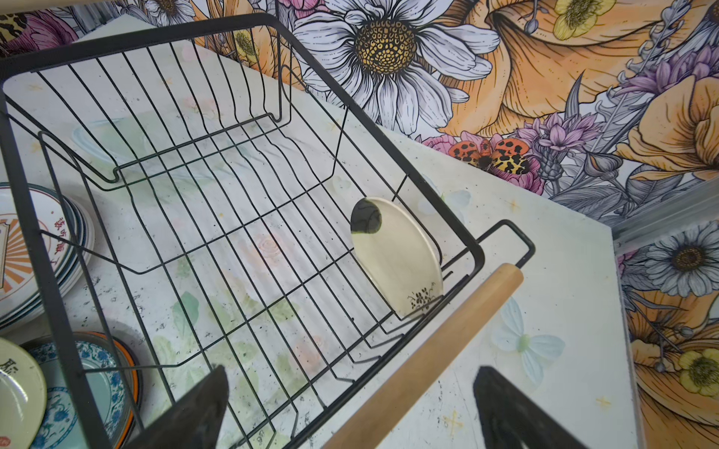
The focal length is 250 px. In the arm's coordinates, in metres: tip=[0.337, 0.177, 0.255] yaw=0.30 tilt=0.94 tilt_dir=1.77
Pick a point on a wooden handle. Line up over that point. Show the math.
Wooden handle: at (363, 432)
Spot straight below the gripper: (322, 376)
Offset right in the image: about 0.014 m
Offset up in the image: about -0.022 m
Image right, in the arm's axes = (cos(yaw), sin(yaw)) = (cos(0.30), sin(0.30)) = (0.955, 0.296)
Image up, in the arm's axes = (-sin(yaw), cos(yaw)) = (-0.296, 0.955)
Move = offset right * image right + offset up * image up = 0.014 * (0.955, 0.296) + (-0.022) * (-0.296, 0.955) = (0.020, -0.017) m
Target = tip + move = (0.337, 0.177) + (0.020, -0.017) = (0.357, 0.160) m
Length of the move = sqrt(0.020^2 + (-0.017)^2) = 0.026 m
Lined up before moving (within 0.02 m)? 0.026 >= 0.02, so no
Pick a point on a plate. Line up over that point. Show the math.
Plate: at (393, 247)
Spot straight below the gripper: (322, 376)
Offset right in the image: about 0.076 m
Offset up in the image: about 0.129 m
Image right, in the arm's axes = (cos(yaw), sin(yaw)) = (cos(0.30), sin(0.30)) = (0.955, 0.296)
Image up, in the arm's axes = (-sin(yaw), cos(yaw)) = (-0.296, 0.955)
Move = offset right * image right + offset up * image up = 0.076 * (0.955, 0.296) + 0.129 * (-0.296, 0.955) = (0.034, 0.146) m
Target = tip + move = (0.337, 0.177) + (0.034, 0.146) = (0.371, 0.323) m
Length of the move = sqrt(0.034^2 + 0.146^2) = 0.150 m
Lined up before moving (within 0.02 m)? 0.150 >= 0.02, so no
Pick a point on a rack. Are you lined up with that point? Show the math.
Rack: at (218, 172)
Spot straight below the gripper: (322, 376)
Offset right in the image: about -0.180 m
Offset up in the image: about 0.279 m
Image right, in the arm's axes = (cos(yaw), sin(yaw)) = (cos(0.30), sin(0.30)) = (0.955, 0.296)
Image up, in the arm's axes = (-sin(yaw), cos(yaw)) = (-0.296, 0.955)
Move = offset right * image right + offset up * image up = -0.180 * (0.955, 0.296) + 0.279 * (-0.296, 0.955) = (-0.254, 0.213) m
Target = tip + move = (0.337, 0.177) + (-0.254, 0.213) = (0.083, 0.390) m
Length of the move = sqrt((-0.254)^2 + 0.213^2) = 0.331 m
Lined up (within 0.02 m)? 0.331 >= 0.02, so no
